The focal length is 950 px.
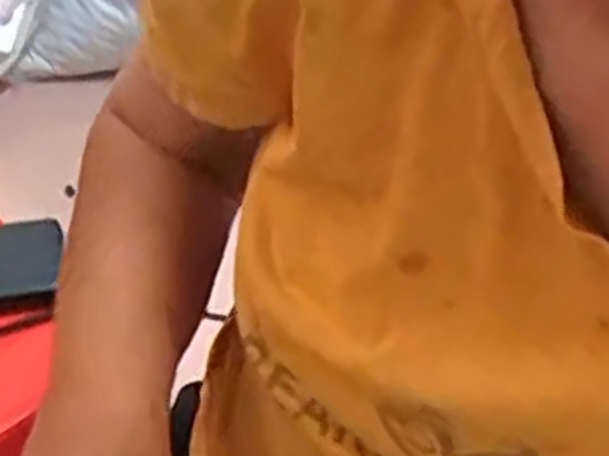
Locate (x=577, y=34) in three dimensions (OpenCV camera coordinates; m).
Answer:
(0.062, -0.044, 0.222)

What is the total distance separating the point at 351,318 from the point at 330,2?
0.095m

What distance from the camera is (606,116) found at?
0.730ft

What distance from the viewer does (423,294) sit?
0.275 metres

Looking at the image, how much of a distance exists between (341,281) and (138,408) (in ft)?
0.238

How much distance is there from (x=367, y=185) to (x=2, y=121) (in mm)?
1003

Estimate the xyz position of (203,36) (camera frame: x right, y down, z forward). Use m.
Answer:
(-0.034, -0.064, 0.313)

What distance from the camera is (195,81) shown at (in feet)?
1.118

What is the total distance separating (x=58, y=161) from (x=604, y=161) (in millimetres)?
1018

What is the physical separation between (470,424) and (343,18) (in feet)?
0.390

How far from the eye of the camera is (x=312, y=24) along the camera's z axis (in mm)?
264

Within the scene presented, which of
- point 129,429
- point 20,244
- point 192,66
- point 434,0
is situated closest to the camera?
point 434,0

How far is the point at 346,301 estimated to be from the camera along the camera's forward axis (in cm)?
29.2

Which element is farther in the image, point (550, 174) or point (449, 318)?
point (449, 318)

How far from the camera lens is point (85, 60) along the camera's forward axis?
4.066 feet

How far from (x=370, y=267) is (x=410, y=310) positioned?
18mm

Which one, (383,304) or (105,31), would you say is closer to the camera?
(383,304)

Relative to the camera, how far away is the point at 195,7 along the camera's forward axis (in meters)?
0.306

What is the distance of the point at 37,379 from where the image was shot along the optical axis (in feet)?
2.156

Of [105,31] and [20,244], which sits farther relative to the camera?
[105,31]

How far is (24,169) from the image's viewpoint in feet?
3.795

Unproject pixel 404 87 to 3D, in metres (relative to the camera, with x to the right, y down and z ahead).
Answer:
(0.027, -0.039, 0.265)

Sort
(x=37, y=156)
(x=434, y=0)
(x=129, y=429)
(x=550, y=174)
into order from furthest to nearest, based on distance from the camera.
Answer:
(x=37, y=156)
(x=129, y=429)
(x=434, y=0)
(x=550, y=174)
